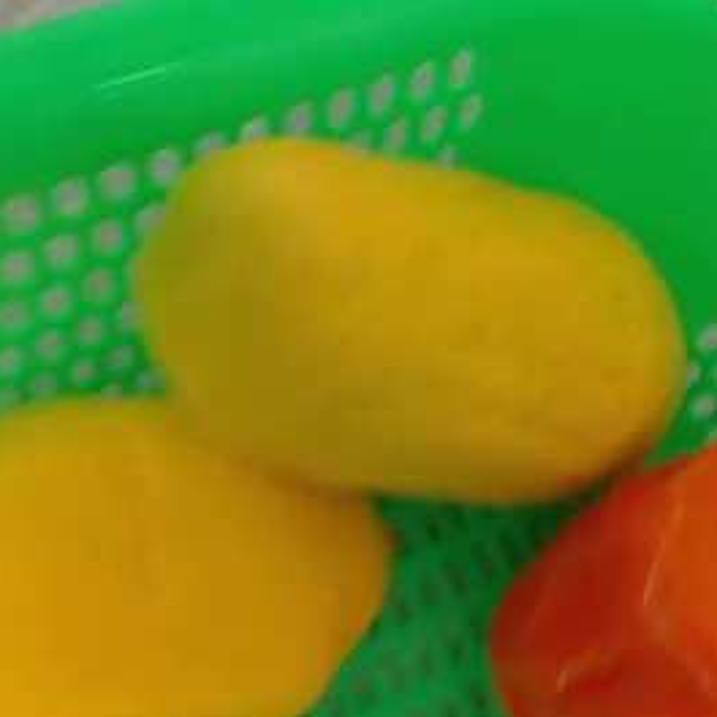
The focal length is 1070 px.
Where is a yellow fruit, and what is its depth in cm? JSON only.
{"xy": [403, 327], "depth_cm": 14.6}
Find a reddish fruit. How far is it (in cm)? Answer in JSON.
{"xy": [704, 642], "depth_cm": 15.6}
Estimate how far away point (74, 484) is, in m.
0.158
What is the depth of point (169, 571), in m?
0.155
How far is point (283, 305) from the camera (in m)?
0.141
